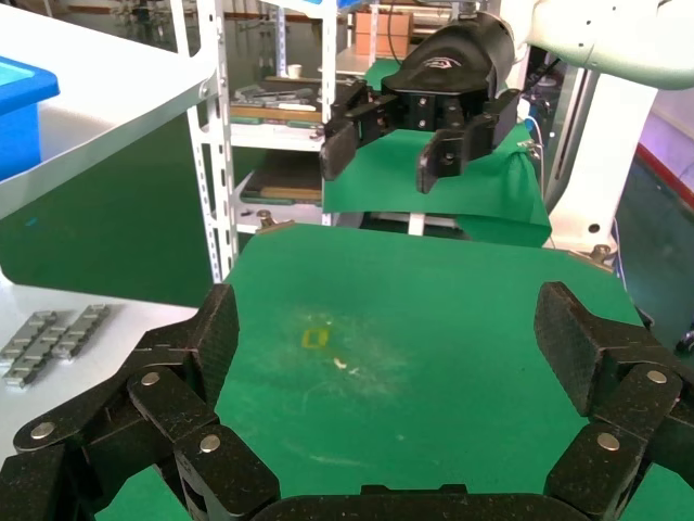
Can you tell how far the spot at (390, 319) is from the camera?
The depth is 63.1 cm.
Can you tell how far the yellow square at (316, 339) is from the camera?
The depth is 59.2 cm.
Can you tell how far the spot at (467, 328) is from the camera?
The depth is 62.6 cm.
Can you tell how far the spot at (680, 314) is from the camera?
The depth is 201.4 cm.
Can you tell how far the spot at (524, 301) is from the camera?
The depth is 68.1 cm.
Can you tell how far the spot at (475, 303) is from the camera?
The depth is 67.2 cm.
